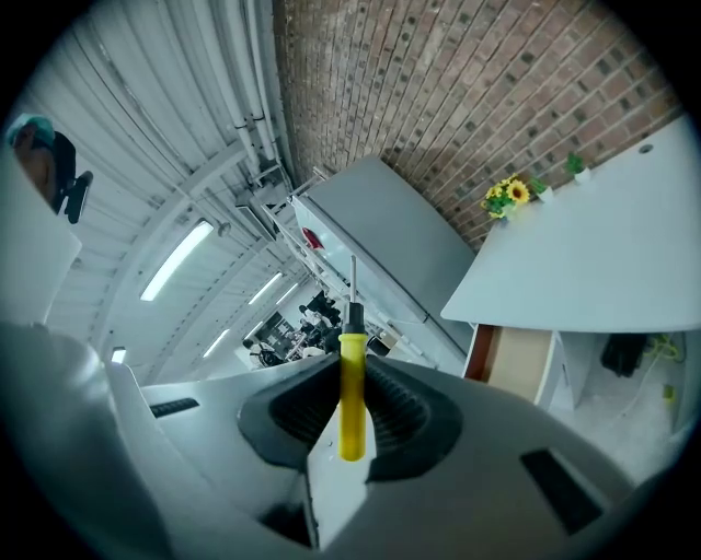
Is the screwdriver at (352,396) out past 20 cm from the camera?
Nope
Is the point at (474,357) out past 78 cm from the camera?
Nope
Is the point at (462,229) out past 39 cm from the camera?
Yep
Is the point at (400,312) out past 190 cm from the camera?
Nope
Is the point at (221,360) out past 200 cm from the camera?
Yep
Is the point at (259,223) out past 400 cm from the camera?
Nope
